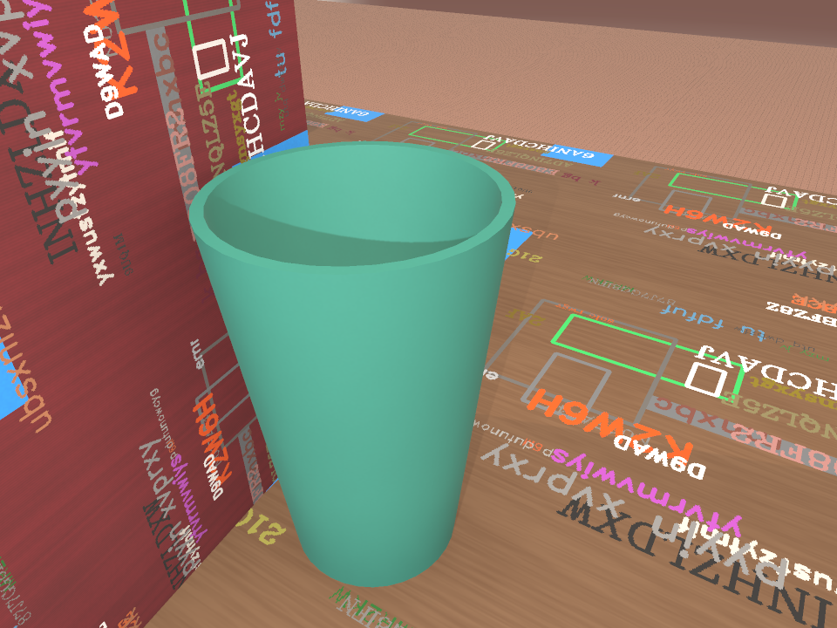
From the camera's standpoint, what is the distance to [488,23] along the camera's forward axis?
451.0cm

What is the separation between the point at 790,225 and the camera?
1.251ft

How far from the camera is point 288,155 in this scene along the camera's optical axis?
16.7cm

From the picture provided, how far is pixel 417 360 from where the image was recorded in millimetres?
132

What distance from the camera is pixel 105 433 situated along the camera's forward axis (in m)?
0.15

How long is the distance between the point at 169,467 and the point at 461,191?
0.348 feet

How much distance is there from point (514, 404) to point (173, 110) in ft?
0.54

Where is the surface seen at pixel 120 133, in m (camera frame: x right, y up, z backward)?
(-0.061, 0.037, -0.130)

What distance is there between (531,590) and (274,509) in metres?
0.09

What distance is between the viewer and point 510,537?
20.0cm

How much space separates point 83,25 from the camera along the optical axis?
0.385 feet

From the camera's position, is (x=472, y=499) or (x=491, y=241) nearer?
(x=491, y=241)

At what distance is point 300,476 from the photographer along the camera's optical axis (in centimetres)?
16.0

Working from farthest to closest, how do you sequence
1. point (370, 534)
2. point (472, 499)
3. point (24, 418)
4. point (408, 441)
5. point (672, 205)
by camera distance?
point (672, 205)
point (472, 499)
point (370, 534)
point (408, 441)
point (24, 418)

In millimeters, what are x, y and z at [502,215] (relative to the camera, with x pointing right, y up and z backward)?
(18, 21, -135)

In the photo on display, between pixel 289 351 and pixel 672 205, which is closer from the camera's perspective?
pixel 289 351

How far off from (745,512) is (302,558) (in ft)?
0.47
